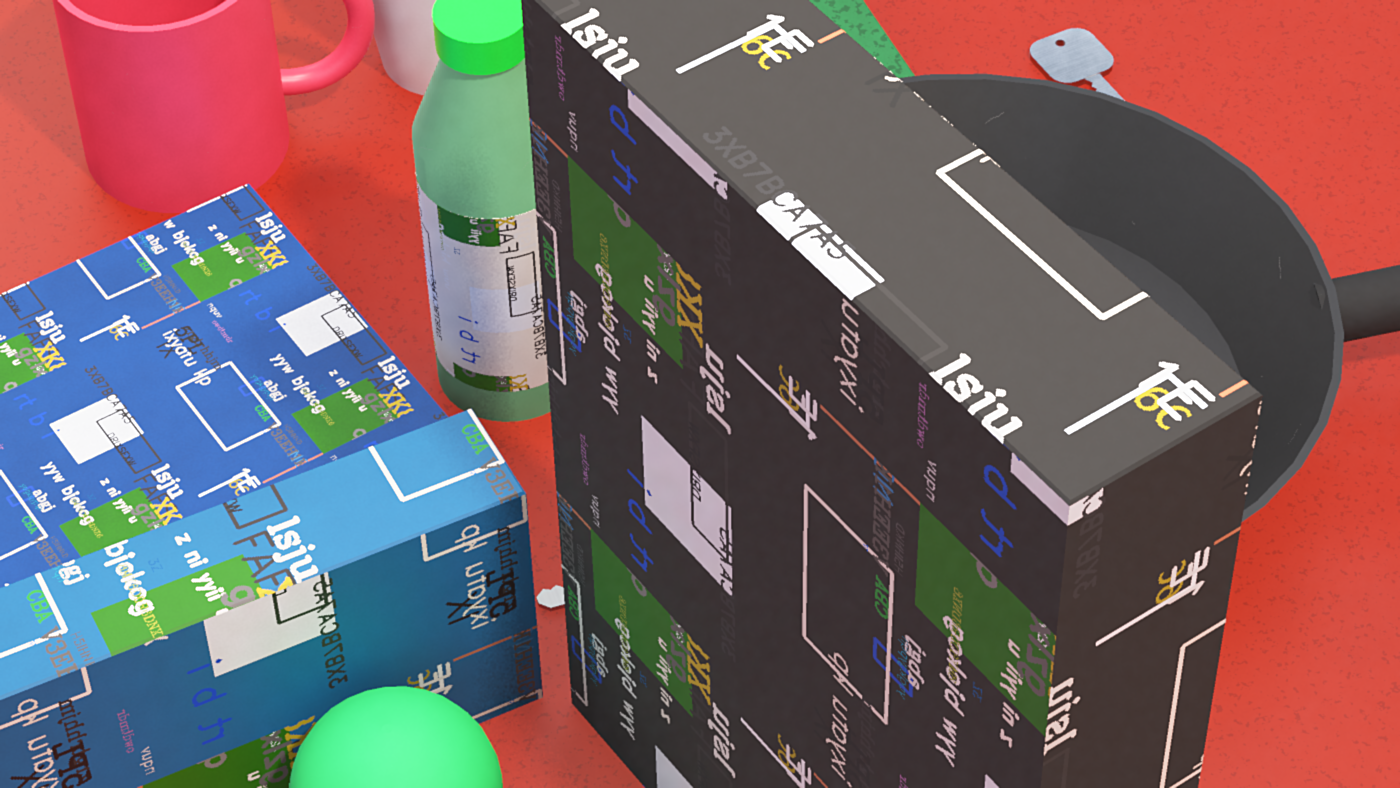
deeper of the key at (1074, 60) and the bottle at (481, 214): key
deeper of the point at (507, 443) and the point at (417, 567): point at (507, 443)
the point at (1158, 133) range from camera (inches): 44.5
